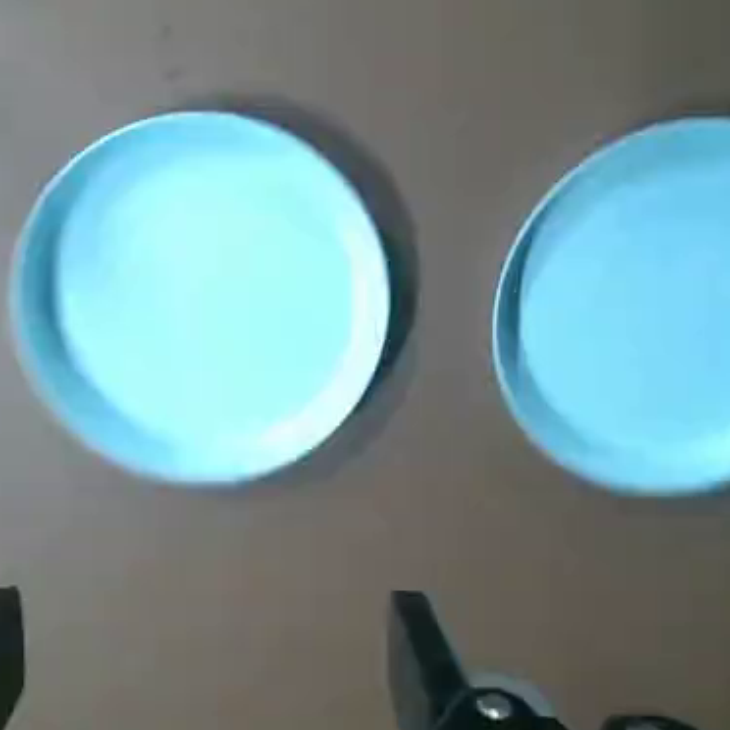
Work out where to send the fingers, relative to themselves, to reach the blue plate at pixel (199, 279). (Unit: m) 0.019 m left, 0.059 m up, 0.243 m forward
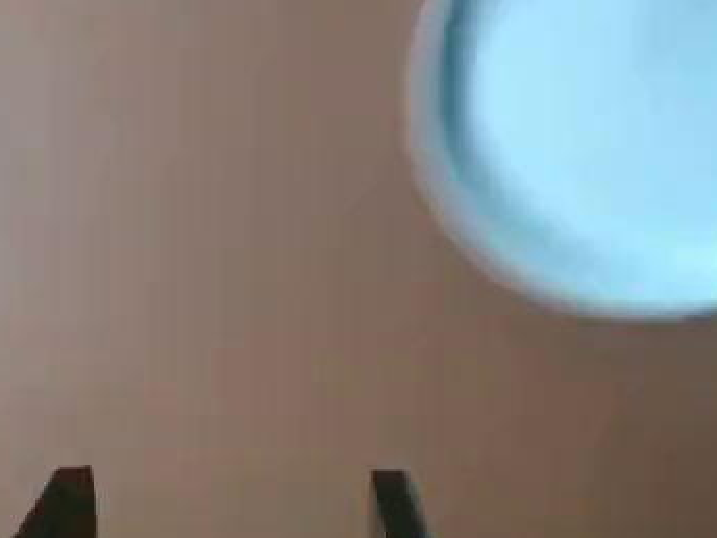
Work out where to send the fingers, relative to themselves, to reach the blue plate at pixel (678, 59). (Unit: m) 0.150 m right, 0.095 m up, 0.143 m forward
